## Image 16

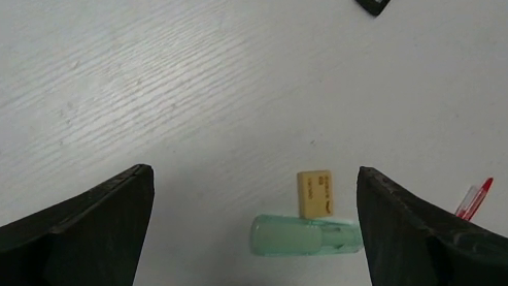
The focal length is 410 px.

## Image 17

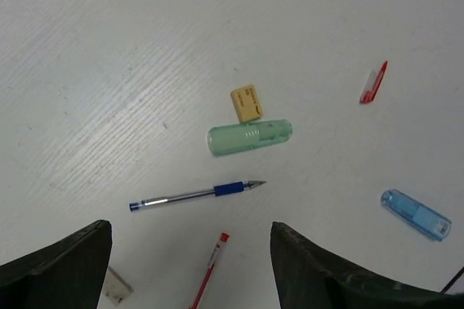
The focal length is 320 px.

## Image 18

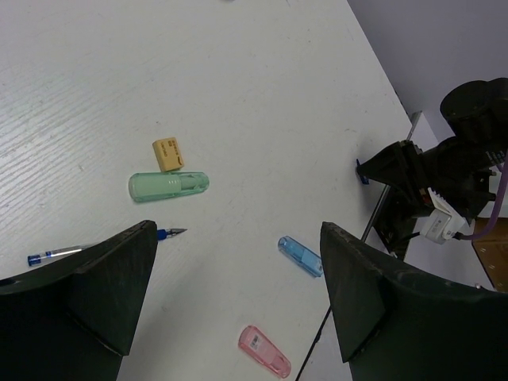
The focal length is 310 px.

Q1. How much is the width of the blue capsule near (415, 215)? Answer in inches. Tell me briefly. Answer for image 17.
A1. In reality, the blue capsule near (415, 215) is 1.0 in wide.

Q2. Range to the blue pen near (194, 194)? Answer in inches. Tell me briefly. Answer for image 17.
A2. The blue pen near (194, 194) lies at roughly 12.6 in from the camera.

